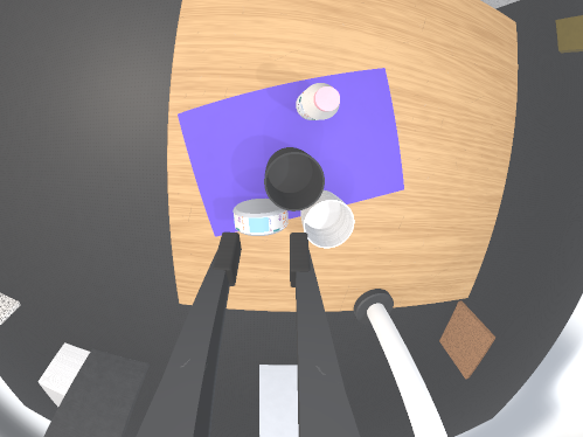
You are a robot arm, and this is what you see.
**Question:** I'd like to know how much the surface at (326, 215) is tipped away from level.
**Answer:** 0°.

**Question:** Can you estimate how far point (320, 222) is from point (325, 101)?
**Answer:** 9.1 inches.

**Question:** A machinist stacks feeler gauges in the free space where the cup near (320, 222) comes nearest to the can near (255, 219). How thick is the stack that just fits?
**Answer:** 0.9 inches.

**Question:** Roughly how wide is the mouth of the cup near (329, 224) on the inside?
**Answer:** 3.0 inches.

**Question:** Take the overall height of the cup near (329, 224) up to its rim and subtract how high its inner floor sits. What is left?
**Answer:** 2.6 inches.

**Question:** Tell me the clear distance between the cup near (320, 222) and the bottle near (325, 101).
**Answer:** 4.6 inches.

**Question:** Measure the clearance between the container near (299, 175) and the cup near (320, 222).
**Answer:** 0.3 inches.

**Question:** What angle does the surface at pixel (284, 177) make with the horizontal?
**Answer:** 0°.

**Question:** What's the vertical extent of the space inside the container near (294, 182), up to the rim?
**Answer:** 3.3 inches.

